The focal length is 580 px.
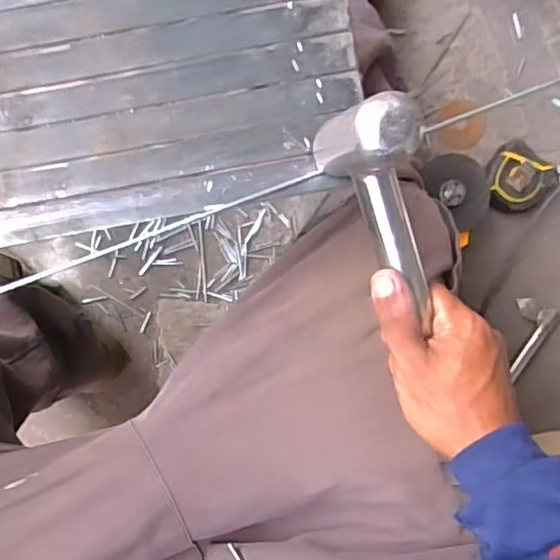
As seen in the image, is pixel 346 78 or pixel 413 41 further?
pixel 413 41

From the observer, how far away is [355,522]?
38.8 cm

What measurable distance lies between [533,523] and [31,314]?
1.678 ft

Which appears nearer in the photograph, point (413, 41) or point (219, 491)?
point (219, 491)

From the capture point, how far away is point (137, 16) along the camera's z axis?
0.428 m

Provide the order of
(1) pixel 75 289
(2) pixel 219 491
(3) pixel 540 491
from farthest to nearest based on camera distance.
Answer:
(1) pixel 75 289
(2) pixel 219 491
(3) pixel 540 491

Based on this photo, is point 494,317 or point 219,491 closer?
point 219,491

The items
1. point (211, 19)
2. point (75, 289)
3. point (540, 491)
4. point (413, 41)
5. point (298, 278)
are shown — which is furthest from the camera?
point (413, 41)

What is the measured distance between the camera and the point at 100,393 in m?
0.767

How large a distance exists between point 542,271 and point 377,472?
1.781 ft

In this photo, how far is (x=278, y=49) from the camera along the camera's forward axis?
1.435 ft

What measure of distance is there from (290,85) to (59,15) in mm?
164

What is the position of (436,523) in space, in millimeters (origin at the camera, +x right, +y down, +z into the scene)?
(109, 175, 401)

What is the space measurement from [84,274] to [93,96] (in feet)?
1.327

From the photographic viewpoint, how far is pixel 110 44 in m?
0.425

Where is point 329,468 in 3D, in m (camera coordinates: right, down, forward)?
(0.033, 0.136, 0.397)

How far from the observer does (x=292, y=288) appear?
478 millimetres

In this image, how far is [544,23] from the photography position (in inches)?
34.40

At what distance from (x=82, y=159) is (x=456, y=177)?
47.7 centimetres

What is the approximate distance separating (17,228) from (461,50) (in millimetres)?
680

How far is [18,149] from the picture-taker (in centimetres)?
41.1

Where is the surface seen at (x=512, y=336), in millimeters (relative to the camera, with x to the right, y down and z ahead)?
(308, 88, 832)

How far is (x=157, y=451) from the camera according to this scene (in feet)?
1.240
